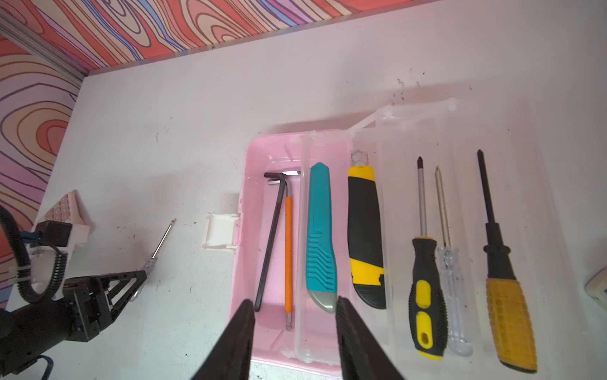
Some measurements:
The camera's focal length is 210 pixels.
Prompt: Suppose the white latch @ (220, 235) is pushed on its left side, camera view. Does it slide toward the yellow-black knife @ (364, 237)?
Response: Yes.

Prompt: If the picture were mirrored top-to-bottom, would the black-and-yellow screwdriver @ (427, 296) then sit nearer the bottom edge than the teal knife @ (321, 237)?
Response: No.

Prompt: To stack the white latch @ (220, 235) on top of the teal knife @ (321, 237), which way across the picture must the white latch @ (220, 235) be moved, left or right?
Response: Right.

Prompt: If the black-and-yellow screwdriver @ (427, 296) and the orange pencil @ (289, 256) traded places, would the black-and-yellow screwdriver @ (427, 296) end up to the left or right of the orange pencil @ (289, 256)?
Response: Left.

Prompt: If a divider were set up midway between the black-and-yellow screwdriver @ (427, 296) and the black hex key @ (272, 237), which compartment would the black hex key @ (272, 237) end up in, from the camera's view: right or left?
Response: Left.

Prompt: When swapping the black hex key @ (272, 237) and the yellow-black knife @ (364, 237), which object travels toward the right of the frame: the yellow-black knife @ (364, 237) or the black hex key @ (272, 237)?
Response: The black hex key.

